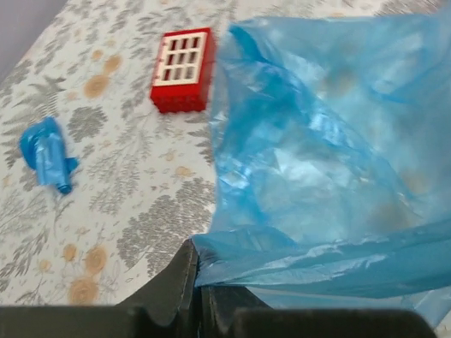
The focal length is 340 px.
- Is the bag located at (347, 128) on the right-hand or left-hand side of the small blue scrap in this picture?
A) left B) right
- B
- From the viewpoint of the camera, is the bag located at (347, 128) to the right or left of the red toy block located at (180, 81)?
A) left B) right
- B
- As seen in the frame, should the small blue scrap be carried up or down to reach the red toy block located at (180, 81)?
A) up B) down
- A
